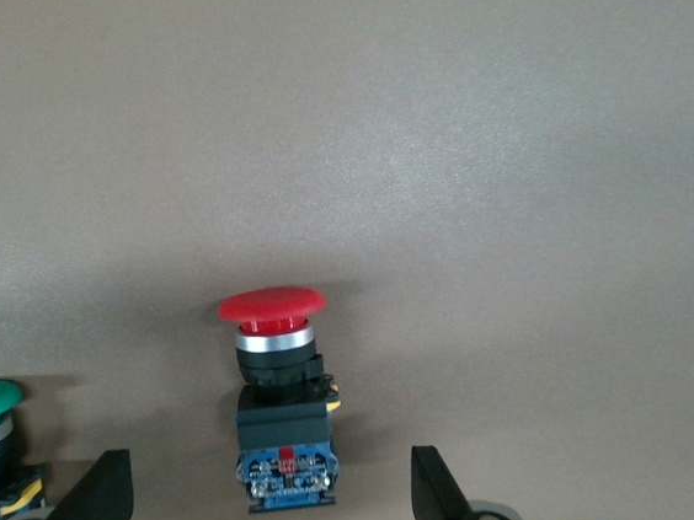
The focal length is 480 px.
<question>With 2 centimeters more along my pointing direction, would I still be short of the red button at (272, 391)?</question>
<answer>nope</answer>
